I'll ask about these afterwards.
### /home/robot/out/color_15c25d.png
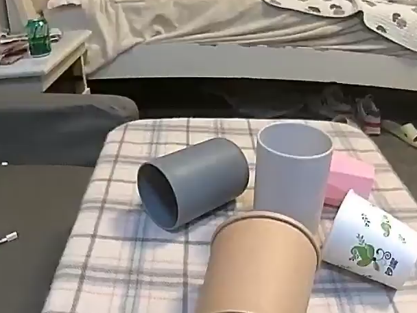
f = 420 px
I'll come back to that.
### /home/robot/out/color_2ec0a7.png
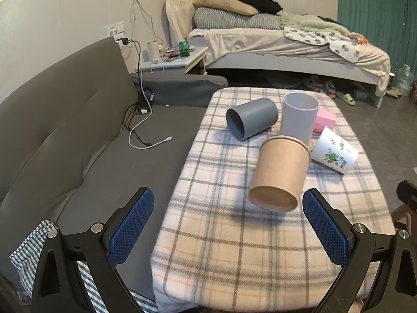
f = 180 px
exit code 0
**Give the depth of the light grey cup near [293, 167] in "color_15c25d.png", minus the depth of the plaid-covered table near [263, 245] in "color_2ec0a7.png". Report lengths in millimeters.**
125 mm.

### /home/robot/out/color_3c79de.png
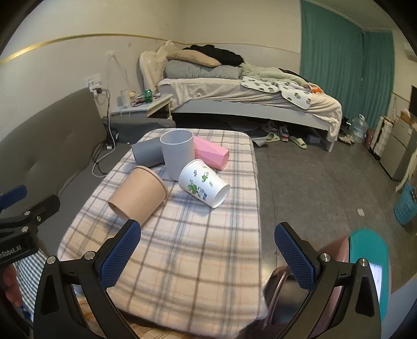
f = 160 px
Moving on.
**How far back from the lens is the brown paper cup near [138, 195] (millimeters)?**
245 mm.

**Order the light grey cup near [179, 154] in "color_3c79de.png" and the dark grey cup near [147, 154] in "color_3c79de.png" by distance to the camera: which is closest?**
The light grey cup.

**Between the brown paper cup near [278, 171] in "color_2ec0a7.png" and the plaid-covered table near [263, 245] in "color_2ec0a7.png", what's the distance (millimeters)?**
107 mm.

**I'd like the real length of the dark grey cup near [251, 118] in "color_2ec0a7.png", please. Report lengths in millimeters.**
118 mm.

